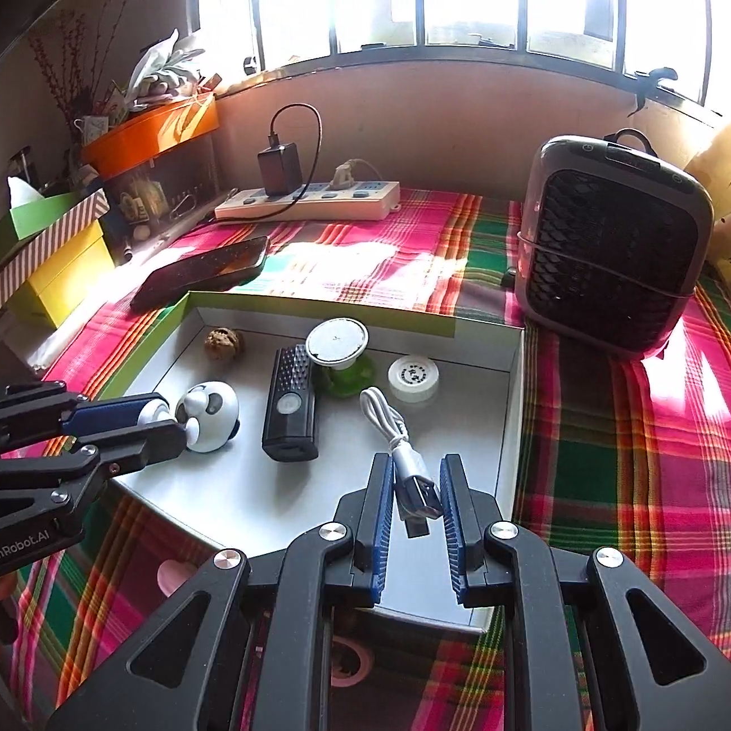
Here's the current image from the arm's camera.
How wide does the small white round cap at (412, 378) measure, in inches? I'd say 1.0 in.
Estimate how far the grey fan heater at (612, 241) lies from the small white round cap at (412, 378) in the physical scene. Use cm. My estimate is 13.4 cm.
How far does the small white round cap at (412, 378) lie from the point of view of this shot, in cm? I'd estimate 17.6 cm.
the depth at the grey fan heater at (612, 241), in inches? The camera is 6.2 in from the grey fan heater at (612, 241).
